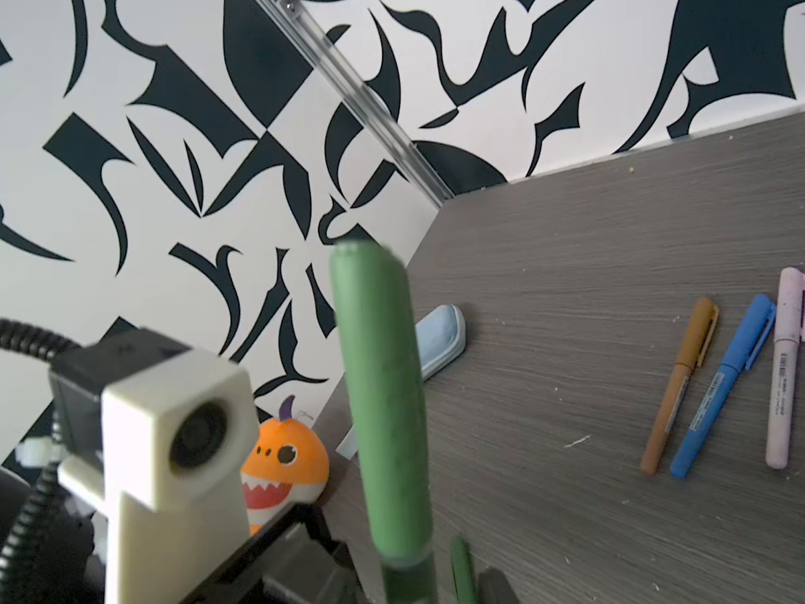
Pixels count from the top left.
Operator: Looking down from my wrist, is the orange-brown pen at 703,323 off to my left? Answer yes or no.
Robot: no
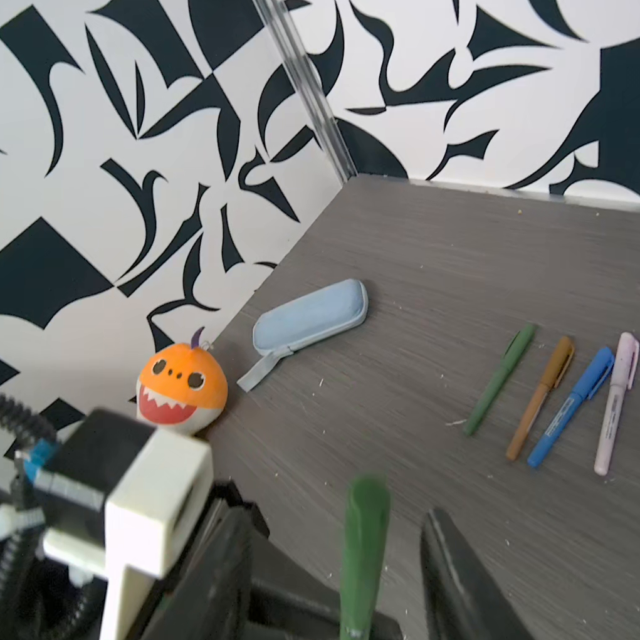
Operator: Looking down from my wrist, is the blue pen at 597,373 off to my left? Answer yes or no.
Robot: no
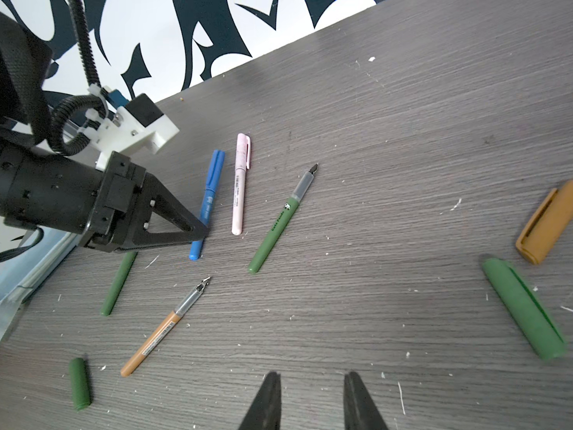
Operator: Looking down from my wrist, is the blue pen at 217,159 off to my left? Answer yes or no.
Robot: yes
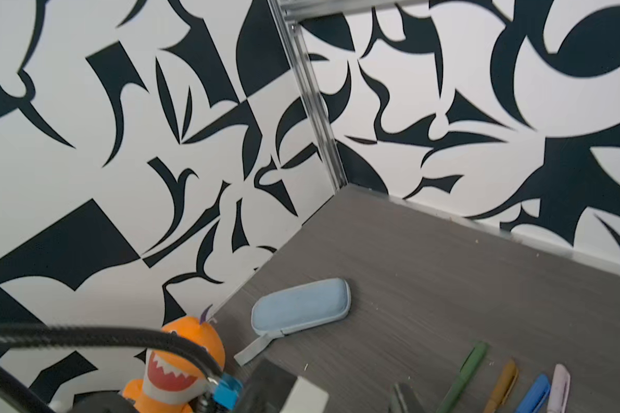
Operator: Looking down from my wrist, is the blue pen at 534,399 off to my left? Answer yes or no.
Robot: no
